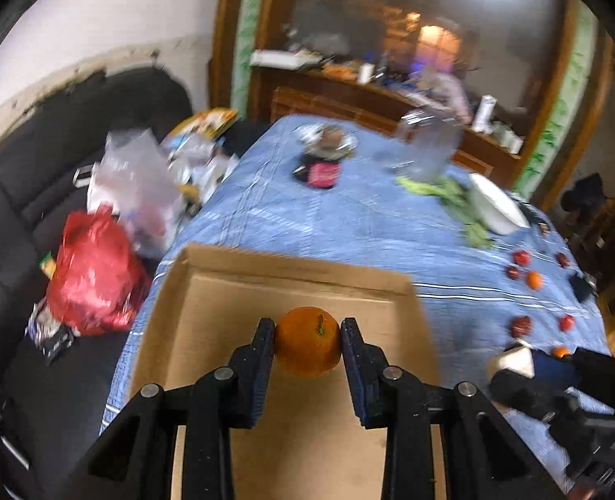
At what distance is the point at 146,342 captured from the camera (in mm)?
131

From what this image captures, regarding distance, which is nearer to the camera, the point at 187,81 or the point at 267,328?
the point at 267,328

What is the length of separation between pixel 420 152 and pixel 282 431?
16.97 inches

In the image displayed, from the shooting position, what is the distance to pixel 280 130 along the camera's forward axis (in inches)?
18.52

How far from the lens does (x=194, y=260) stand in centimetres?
19.2

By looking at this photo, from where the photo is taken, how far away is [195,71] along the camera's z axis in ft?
3.434

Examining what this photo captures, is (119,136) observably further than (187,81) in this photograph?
No

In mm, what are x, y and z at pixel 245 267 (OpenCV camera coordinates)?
(-50, 14, 201)

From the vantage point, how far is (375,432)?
0.146m

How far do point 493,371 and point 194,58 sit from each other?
5.317 feet

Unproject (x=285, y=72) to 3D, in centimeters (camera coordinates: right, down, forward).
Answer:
(-9.3, -75.3, 86.6)

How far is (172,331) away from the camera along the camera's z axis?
6.51 inches

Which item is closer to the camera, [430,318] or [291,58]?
[430,318]

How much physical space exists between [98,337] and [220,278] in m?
0.496

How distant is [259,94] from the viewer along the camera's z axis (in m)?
0.998

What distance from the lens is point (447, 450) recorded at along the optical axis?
48 millimetres

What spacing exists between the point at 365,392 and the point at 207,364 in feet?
0.439
